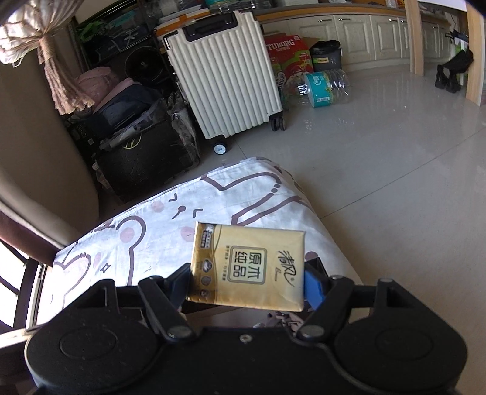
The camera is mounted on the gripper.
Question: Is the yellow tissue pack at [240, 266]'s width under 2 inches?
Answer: No

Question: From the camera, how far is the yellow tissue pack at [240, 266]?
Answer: ~0.119 metres

